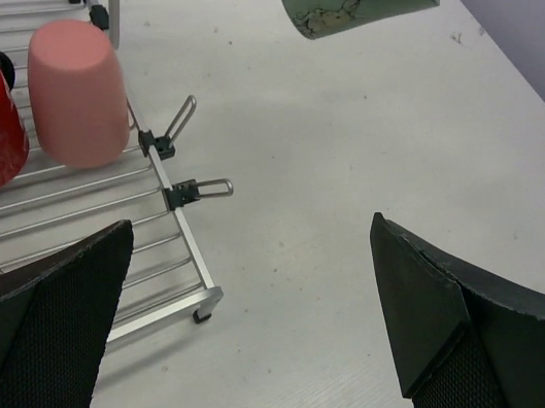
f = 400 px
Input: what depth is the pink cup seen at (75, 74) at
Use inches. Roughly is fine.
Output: 11 inches
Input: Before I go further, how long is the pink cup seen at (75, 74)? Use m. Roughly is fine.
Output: 0.12 meters
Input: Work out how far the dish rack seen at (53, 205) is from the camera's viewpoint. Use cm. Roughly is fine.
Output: 37 centimeters
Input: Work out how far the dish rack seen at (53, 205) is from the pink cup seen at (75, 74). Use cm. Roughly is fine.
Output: 15 centimeters
